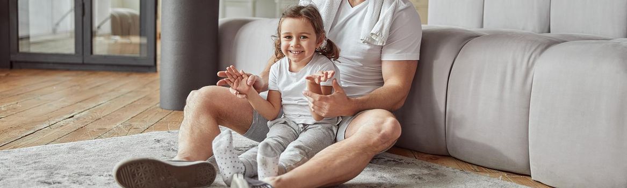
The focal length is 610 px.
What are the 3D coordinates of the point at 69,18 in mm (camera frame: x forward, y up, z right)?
(4094, 503, -1629)

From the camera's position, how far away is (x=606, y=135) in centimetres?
140

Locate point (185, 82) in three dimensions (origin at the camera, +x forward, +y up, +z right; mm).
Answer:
(2617, 47, -547)

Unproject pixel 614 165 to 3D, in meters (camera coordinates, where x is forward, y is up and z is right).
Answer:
(1.41, -0.16, 0.69)

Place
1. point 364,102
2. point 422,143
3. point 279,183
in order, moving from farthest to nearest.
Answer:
point 422,143
point 364,102
point 279,183

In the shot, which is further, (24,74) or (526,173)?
(24,74)

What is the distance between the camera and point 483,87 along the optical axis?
170 cm

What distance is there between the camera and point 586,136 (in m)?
1.44

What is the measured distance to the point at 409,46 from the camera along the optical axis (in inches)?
68.3

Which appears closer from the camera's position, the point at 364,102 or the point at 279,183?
the point at 279,183

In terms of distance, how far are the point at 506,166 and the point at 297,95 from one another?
60cm

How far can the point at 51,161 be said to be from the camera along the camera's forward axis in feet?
5.47

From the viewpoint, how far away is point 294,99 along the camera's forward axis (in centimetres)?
166

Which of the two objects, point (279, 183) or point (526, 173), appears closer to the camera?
point (279, 183)

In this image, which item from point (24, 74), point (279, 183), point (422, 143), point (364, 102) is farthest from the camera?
point (24, 74)

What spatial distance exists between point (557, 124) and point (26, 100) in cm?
232

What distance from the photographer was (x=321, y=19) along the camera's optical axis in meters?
1.65

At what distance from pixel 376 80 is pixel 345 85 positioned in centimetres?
9

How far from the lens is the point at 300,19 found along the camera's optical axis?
1.59 meters

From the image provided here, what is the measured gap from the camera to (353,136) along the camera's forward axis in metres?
1.48

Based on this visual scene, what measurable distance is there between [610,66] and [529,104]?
0.24 meters

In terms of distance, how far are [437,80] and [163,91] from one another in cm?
134

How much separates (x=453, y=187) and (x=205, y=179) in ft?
2.00
